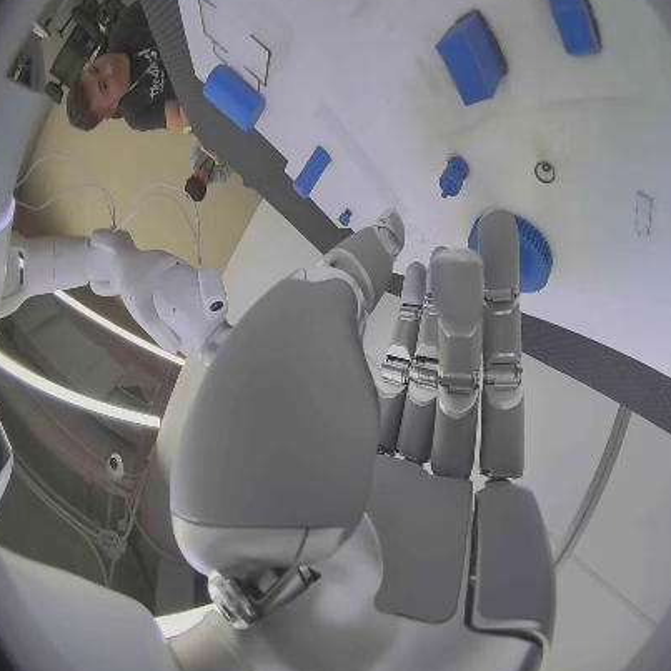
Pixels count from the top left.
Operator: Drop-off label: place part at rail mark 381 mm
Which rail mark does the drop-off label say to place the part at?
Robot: The label says to place it at rail mark 381 mm.
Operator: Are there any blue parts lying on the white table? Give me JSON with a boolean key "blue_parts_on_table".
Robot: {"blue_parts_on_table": true}
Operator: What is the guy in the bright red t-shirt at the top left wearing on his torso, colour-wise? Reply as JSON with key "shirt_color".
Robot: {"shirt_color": "black, not bright red"}
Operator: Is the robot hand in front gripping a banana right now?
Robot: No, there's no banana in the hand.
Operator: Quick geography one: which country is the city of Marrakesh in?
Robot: Marrakesh is in Morocco.
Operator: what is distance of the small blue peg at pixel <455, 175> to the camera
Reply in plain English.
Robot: Roughly 10.4 cm.
